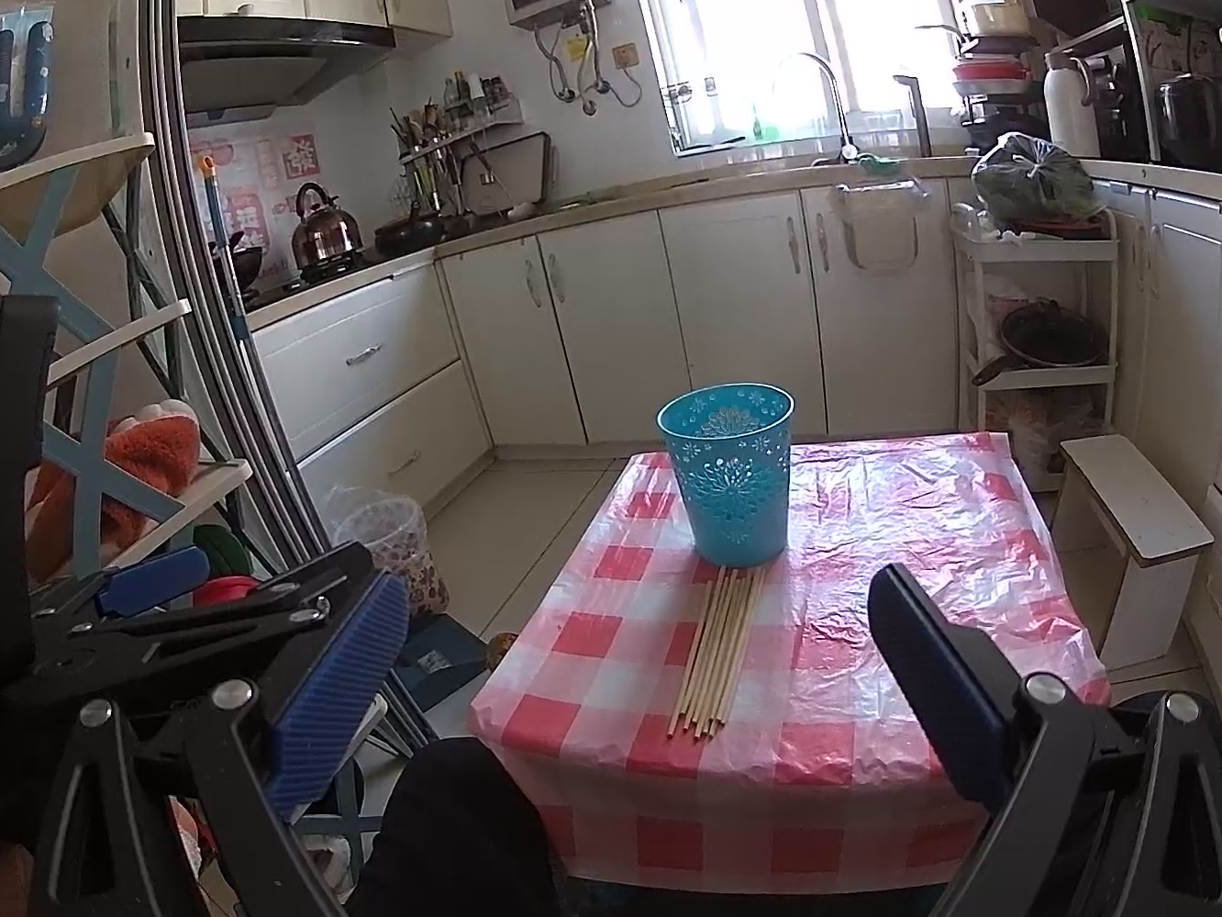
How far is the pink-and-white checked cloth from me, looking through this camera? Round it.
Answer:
31 cm.
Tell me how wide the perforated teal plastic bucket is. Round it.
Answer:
11 cm.
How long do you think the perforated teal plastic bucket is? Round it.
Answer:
19 cm.
